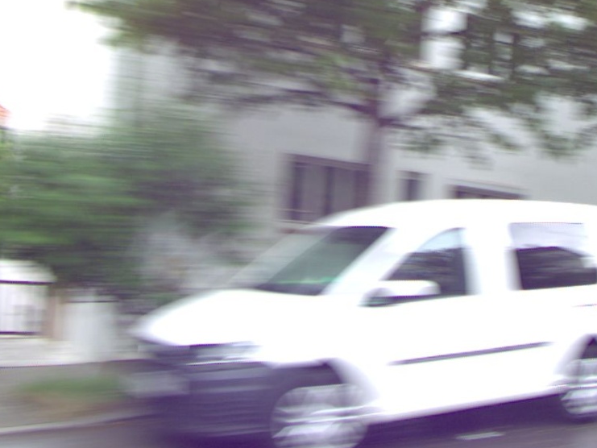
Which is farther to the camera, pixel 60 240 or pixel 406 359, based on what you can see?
pixel 60 240

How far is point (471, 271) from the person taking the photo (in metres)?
6.05

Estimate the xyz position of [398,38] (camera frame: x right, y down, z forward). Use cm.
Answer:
(112, -198, 879)

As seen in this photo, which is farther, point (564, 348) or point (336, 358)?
point (564, 348)

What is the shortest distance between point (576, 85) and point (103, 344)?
7.12 m

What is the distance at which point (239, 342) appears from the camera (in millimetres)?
5273

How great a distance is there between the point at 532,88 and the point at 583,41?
1.35 metres

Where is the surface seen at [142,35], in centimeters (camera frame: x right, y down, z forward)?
(-194, -226, 996)

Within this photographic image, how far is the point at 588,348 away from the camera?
261 inches

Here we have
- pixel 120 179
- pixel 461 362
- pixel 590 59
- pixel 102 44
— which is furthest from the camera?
pixel 590 59

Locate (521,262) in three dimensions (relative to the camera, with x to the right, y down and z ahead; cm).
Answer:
(180, 30, 635)

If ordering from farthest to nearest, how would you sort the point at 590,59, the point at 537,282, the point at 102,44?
the point at 590,59 → the point at 102,44 → the point at 537,282

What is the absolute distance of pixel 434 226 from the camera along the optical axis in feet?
19.8

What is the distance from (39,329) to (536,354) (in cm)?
970

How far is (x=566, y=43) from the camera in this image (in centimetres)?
988

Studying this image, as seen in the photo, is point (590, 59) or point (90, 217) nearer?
point (90, 217)

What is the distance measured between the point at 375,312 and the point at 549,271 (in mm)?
1721

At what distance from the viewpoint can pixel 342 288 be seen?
17.9ft

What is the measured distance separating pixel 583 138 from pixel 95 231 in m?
11.3

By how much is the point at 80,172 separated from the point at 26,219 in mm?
559

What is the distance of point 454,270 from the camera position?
5980 mm

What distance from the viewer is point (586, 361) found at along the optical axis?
6.56m

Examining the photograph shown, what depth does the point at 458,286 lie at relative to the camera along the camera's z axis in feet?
19.4
